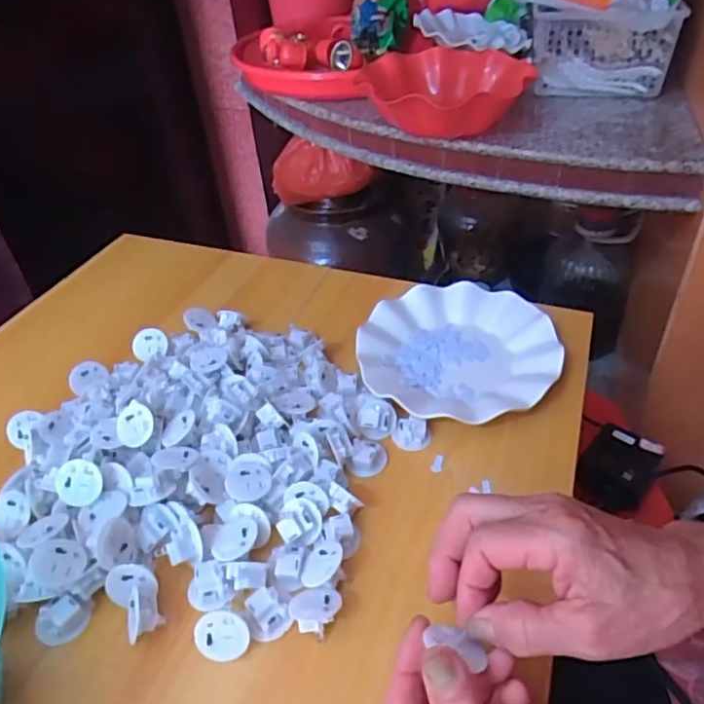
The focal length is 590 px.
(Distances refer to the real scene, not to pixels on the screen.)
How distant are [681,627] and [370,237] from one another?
37.63 inches

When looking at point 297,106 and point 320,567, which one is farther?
point 297,106

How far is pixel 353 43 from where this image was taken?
89.5 cm

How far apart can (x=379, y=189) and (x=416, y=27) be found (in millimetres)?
303

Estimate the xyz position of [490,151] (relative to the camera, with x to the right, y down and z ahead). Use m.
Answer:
(0.174, -0.253, 0.727)

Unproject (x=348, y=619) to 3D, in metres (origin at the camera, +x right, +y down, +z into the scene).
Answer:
(-0.002, 0.169, 0.389)

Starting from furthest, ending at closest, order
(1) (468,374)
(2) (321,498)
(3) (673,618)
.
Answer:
(1) (468,374) > (2) (321,498) > (3) (673,618)

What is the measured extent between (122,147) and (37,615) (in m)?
0.94

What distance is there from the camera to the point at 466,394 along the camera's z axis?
1.713 feet

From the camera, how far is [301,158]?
109.1 centimetres

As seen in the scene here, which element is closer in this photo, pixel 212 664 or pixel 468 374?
pixel 212 664

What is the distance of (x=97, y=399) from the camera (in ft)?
1.76

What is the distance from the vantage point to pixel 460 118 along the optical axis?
693mm

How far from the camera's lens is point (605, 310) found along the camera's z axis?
1.11 m

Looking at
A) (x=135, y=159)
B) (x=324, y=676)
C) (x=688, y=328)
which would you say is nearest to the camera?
(x=324, y=676)

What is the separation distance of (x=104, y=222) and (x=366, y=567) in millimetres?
1045

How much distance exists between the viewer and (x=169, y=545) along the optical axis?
412mm

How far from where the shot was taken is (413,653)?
308mm

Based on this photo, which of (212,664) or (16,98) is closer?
(212,664)

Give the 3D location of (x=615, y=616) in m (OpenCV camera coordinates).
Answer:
(0.120, 0.120, 0.272)

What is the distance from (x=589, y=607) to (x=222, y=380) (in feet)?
1.14

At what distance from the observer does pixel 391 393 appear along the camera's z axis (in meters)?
0.51

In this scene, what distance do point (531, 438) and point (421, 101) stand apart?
1.366 ft
